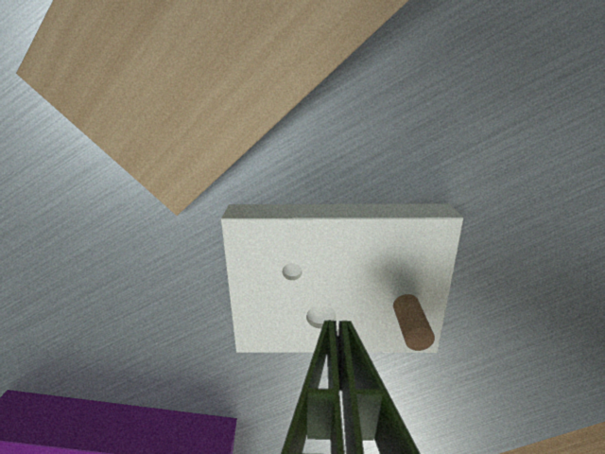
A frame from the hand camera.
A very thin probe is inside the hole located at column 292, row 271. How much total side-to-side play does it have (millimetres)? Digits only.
10

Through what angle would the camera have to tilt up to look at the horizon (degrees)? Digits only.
65

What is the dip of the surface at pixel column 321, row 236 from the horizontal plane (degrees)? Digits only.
0

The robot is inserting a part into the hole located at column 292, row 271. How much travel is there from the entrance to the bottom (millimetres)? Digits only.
4

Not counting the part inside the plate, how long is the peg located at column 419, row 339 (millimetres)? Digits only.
24

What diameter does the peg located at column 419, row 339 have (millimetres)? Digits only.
13

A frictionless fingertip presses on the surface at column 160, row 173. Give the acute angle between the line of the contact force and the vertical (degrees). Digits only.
11

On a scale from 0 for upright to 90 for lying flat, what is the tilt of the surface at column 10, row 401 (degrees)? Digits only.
0

